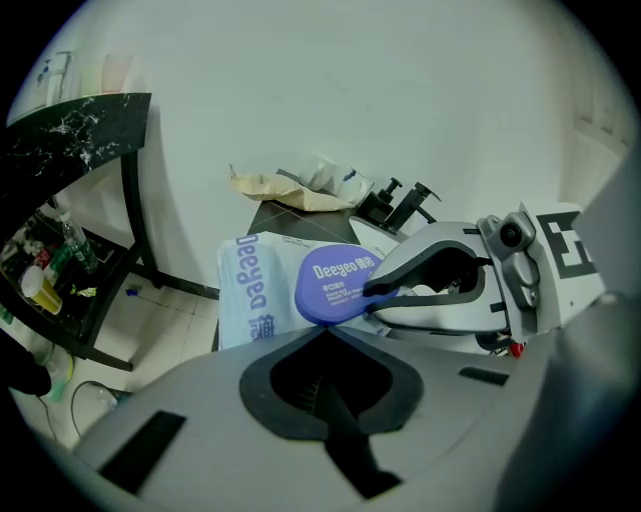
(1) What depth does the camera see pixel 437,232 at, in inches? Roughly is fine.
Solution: It's 4 inches away.
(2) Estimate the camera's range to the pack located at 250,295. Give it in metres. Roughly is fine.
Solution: Depth: 0.10 metres.
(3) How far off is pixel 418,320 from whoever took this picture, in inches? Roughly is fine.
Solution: Its depth is about 3 inches.
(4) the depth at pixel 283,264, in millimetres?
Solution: 123 millimetres.
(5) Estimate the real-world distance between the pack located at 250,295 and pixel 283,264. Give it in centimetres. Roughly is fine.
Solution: Somewhere around 4 centimetres.
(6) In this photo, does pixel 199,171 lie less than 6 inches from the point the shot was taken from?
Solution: no
